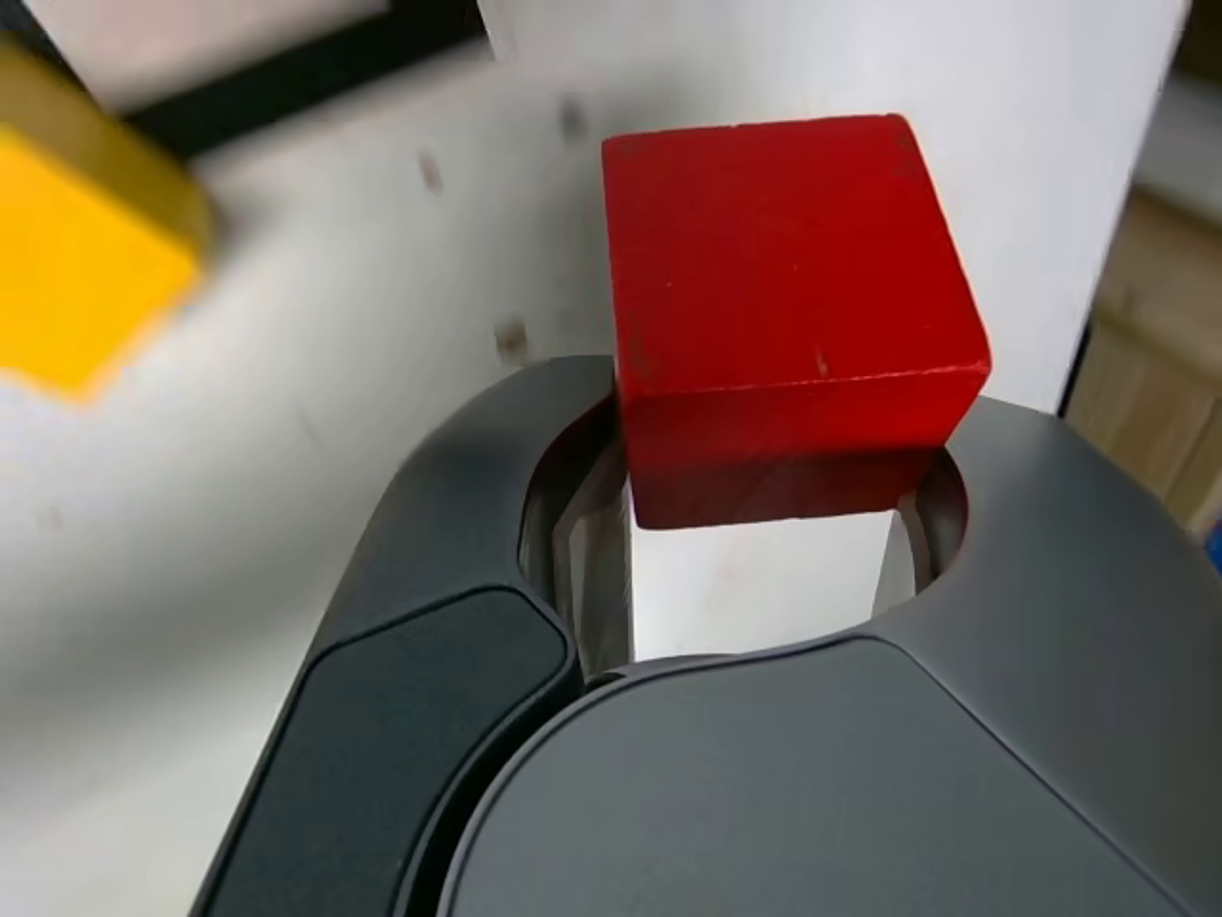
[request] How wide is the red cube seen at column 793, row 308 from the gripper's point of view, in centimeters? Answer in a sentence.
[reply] The red cube seen at column 793, row 308 has a width of 3.9 centimeters.
